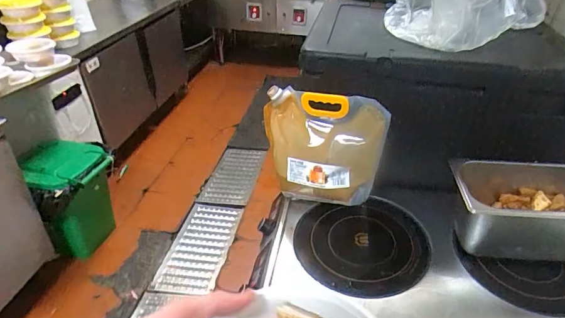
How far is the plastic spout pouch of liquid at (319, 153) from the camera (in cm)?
86.5
